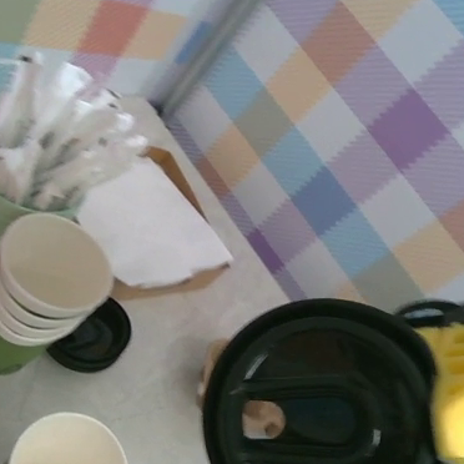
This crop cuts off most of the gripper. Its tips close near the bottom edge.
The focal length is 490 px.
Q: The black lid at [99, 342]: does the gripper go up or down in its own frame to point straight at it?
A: down
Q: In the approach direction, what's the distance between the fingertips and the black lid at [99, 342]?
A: about 363 mm
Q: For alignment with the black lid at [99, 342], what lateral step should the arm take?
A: 136 mm left
